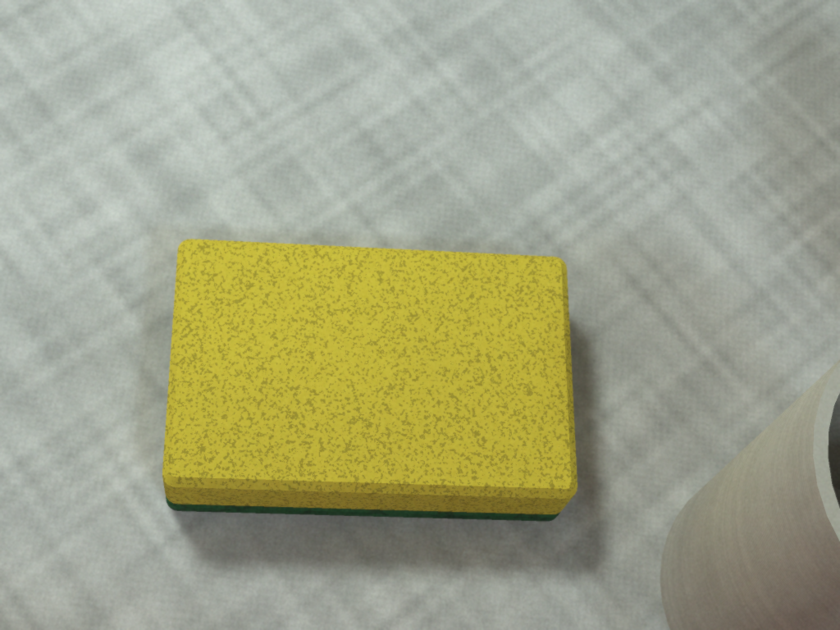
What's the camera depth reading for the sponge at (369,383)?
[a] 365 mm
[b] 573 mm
a

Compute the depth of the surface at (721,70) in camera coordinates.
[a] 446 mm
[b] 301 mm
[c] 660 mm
a

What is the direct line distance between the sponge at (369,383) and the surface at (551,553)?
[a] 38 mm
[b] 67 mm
b

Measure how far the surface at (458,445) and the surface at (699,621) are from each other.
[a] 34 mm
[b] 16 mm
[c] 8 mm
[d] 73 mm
d

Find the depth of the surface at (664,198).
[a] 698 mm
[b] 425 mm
b

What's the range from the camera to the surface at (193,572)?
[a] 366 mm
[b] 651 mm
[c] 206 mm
a

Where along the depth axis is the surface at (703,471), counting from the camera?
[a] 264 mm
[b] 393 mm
b

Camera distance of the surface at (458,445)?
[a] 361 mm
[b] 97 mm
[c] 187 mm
a

